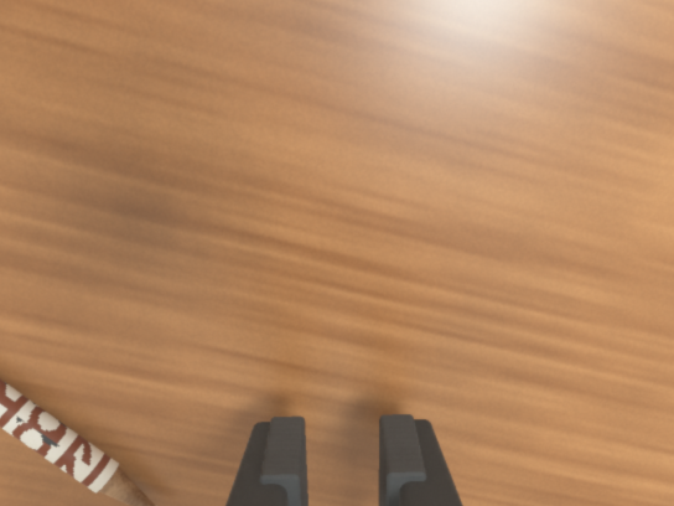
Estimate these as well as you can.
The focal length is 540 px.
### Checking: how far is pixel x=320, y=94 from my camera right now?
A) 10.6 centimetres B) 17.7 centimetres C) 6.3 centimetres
A

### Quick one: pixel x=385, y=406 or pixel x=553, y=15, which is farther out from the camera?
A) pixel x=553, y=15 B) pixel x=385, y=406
B

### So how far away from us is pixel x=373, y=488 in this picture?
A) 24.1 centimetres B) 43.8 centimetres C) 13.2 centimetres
C

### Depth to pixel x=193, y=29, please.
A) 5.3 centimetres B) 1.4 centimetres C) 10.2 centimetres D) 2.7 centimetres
C

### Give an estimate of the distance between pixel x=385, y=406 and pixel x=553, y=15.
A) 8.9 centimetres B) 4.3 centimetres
A

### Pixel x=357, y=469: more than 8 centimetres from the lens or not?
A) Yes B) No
A

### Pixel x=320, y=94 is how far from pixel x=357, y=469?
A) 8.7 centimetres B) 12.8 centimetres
A

